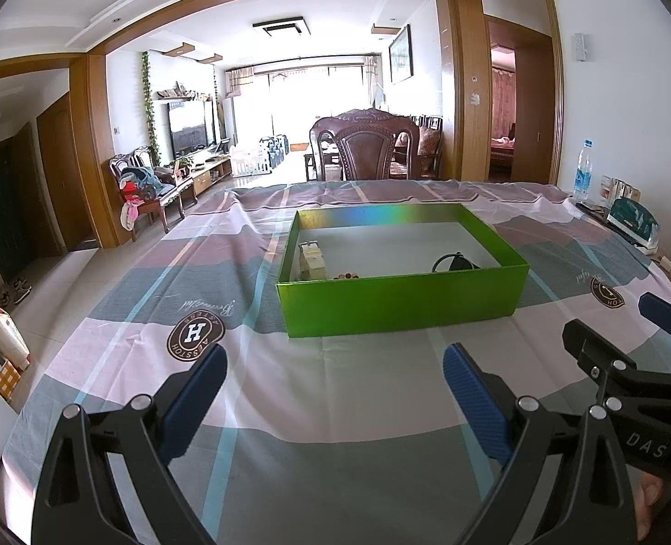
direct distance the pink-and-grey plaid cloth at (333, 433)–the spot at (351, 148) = 1070 mm.
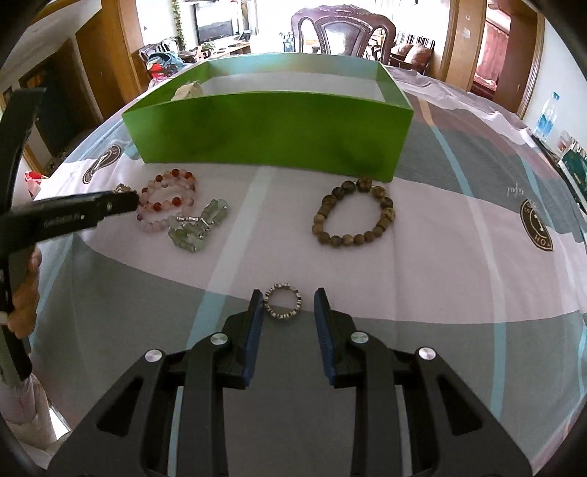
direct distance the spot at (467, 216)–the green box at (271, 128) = 193 mm.
